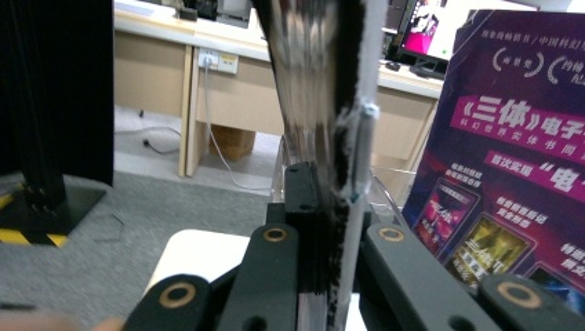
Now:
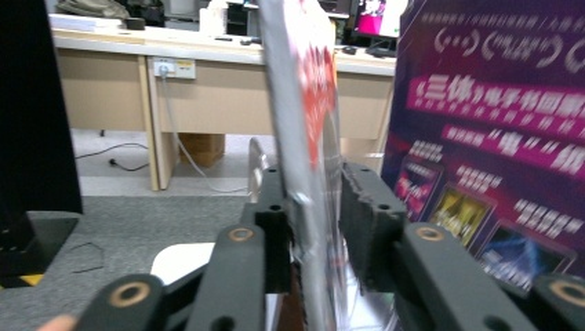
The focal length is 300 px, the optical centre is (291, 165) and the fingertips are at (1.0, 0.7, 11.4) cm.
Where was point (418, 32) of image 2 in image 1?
[475, 48]
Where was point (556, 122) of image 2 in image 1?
out of view
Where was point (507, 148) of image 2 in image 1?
[561, 182]
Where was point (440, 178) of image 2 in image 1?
[476, 206]
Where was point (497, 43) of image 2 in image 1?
[565, 69]
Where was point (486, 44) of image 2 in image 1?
[551, 69]
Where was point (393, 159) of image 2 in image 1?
[427, 178]
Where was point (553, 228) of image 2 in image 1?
out of view
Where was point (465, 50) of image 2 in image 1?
[526, 72]
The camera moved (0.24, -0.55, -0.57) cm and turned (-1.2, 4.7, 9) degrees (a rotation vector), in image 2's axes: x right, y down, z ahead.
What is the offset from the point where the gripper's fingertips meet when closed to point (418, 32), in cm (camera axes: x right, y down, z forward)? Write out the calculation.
Same point in image 1: (475, 48)
Lens distortion: small
With the camera's turn undone = (475, 48) rotated by (1.2, -4.7, -9) degrees = (424, 21)
Disparity in y = 21 − 32 = -11 px
Pixels from centre = 21 − 165 = -144 px
Depth = (focal length × move down − pixels from centre × move ahead) ÷ disparity = (300 × (-0.55) − (-144) × (-0.57)) ÷ (-11) = (-165 − 82.08) ÷ (-11) = -247.08 ÷ (-11) = 22.5 cm
Right of the camera = (x − centre x) × depth ÷ focal length = (418 − 291) × 22.5 ÷ 300 = 9.5 cm
Down from the camera = (y − centre y) × depth ÷ focal length = (32 − 165) × 22.5 ÷ 300 = -10.0 cm
From the fingertips = (right, down, depth) − fingertips = (9.5, -10.0, 22.5) − (1.0, 0.7, 11.4) = (8.5, -10.7, 11.1) cm
Would the fingertips close on that exact spot? no
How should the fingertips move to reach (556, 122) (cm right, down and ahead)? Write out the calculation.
Same point in image 1: out of view, so can't triangulate
Depth by eye ≈ 15.9 cm
Right of the camera ≈ 14.2 cm
Down from the camera ≈ -2.4 cm
From the fingertips = (right, down, depth) − fingertips = (14.2, -2.4, 15.9) − (1.0, 0.7, 11.4) = (13.2, -3.1, 4.5) cm
Would the fingertips close on that exact spot? no
